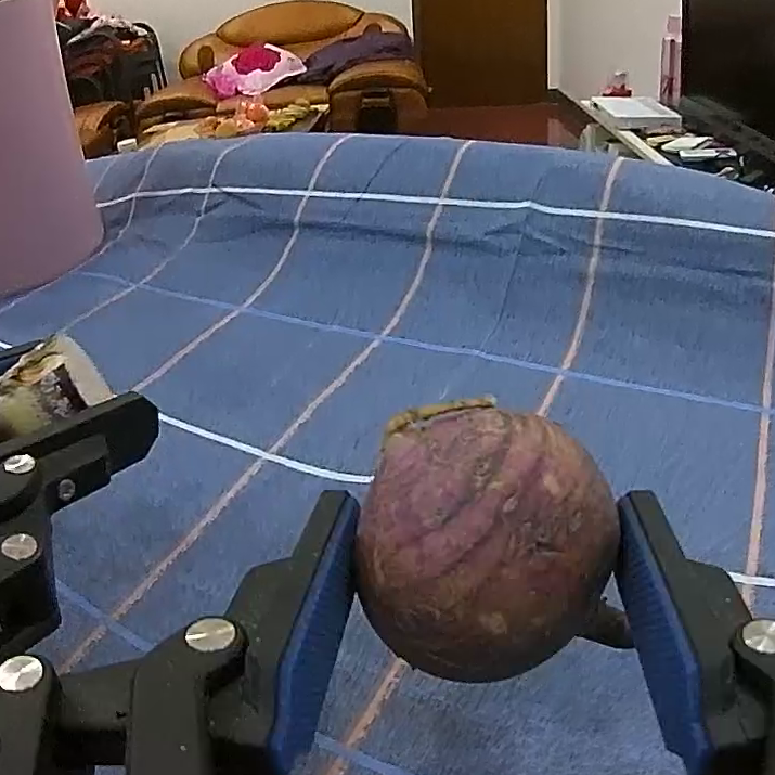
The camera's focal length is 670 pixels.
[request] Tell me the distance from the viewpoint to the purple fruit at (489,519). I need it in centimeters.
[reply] 9.6 cm from the camera.
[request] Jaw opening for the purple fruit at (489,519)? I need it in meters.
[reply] Probably around 0.041 m.
